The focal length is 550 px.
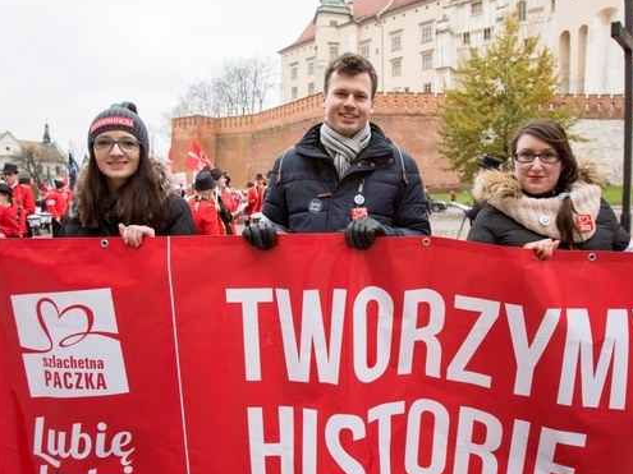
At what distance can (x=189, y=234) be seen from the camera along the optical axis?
8.93 feet

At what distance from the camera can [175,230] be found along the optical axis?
2.68 m

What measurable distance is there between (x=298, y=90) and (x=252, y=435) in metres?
77.7

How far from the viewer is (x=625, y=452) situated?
6.80 ft

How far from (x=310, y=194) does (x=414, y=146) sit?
41.6 metres

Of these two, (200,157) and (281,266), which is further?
(200,157)

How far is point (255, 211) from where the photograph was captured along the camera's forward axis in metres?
14.4

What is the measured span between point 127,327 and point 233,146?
55.8 meters

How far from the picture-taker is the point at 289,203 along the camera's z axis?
108 inches

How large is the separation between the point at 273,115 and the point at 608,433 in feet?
174

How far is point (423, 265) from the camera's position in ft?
7.45

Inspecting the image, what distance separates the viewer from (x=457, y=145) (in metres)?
26.0

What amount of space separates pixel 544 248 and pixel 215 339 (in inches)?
55.8

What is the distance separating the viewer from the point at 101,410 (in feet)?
8.00

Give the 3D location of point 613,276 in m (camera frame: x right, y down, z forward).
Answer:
(1.17, 0.16, 2.14)

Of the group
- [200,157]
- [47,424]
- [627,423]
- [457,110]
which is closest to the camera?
[627,423]

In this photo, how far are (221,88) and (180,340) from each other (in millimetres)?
80042

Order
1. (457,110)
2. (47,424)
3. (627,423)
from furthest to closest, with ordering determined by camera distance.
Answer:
1. (457,110)
2. (47,424)
3. (627,423)

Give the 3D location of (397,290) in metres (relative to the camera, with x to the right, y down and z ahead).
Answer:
(0.33, 0.22, 2.27)

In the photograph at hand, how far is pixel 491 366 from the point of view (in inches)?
85.5

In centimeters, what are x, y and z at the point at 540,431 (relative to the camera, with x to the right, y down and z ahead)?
(87, 76, 212)

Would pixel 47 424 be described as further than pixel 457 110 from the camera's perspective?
No
